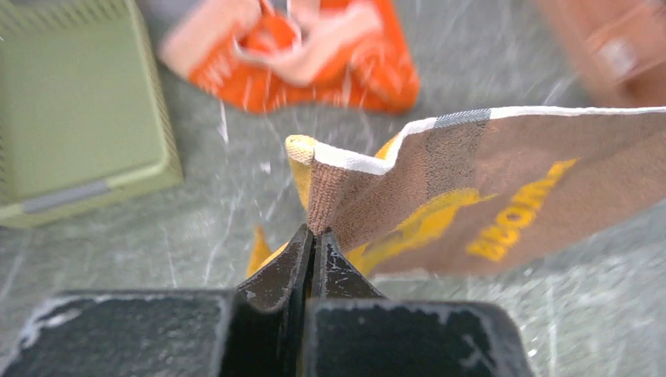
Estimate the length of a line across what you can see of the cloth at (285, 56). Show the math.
Real size ≈ 36.2 cm
Opposite edges: (159, 56), (410, 56)
Size in pixels = 410 - 159 = 251 px
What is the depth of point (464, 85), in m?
0.511
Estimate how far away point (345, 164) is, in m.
0.137
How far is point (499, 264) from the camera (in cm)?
38.9
